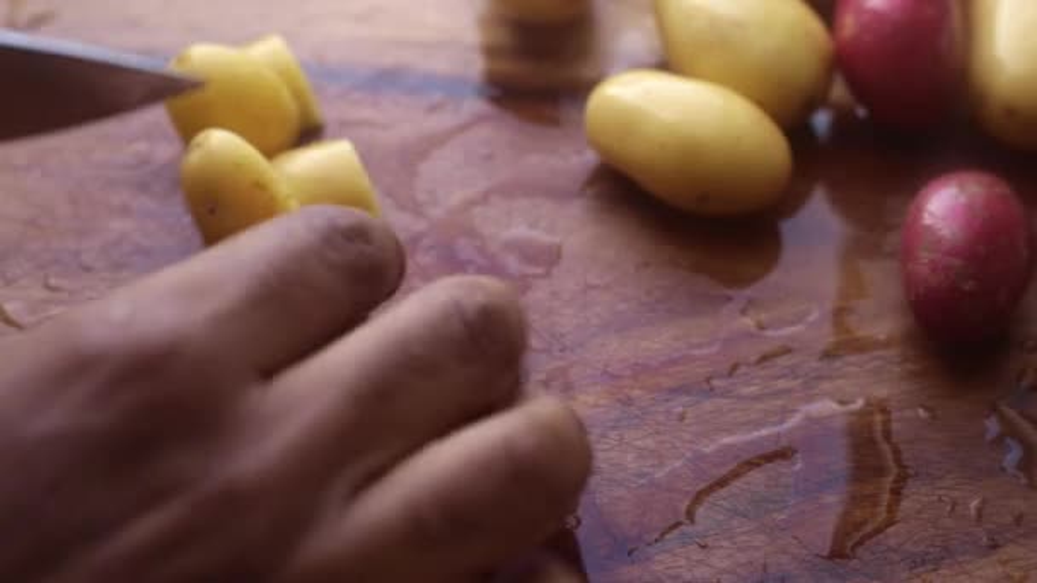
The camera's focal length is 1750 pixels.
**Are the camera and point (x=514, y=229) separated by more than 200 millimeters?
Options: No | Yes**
Yes

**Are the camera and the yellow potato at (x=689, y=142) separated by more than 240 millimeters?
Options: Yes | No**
Yes

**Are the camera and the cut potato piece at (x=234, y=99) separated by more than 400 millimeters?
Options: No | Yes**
Yes

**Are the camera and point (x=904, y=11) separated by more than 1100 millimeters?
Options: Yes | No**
No

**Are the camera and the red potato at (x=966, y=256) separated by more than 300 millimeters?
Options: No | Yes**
Yes

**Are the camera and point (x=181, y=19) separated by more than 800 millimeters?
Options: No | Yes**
No

